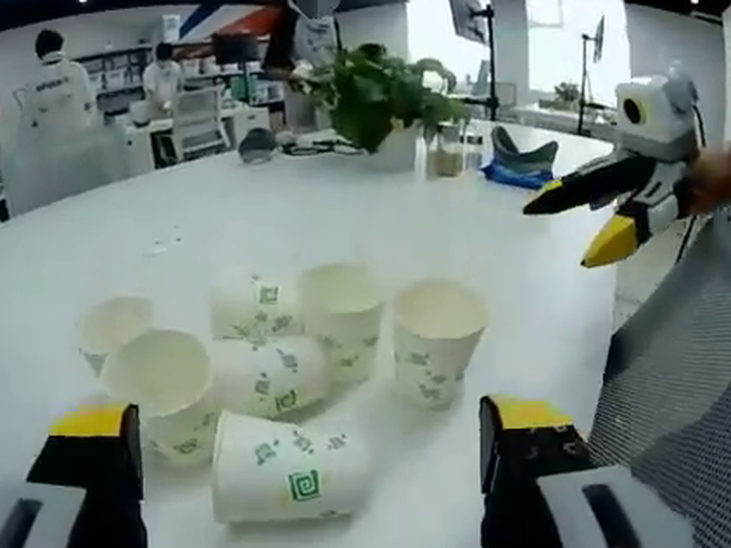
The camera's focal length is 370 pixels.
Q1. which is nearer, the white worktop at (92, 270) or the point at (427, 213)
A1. The white worktop at (92, 270) is closest.

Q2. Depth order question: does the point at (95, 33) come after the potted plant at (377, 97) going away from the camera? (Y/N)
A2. Y

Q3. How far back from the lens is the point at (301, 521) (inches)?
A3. Somewhere near 7.7 in.

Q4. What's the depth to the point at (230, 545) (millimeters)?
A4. 173 mm, roughly.

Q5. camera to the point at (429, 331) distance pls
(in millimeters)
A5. Close to 274 mm.

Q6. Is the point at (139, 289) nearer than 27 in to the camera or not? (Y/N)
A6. Y

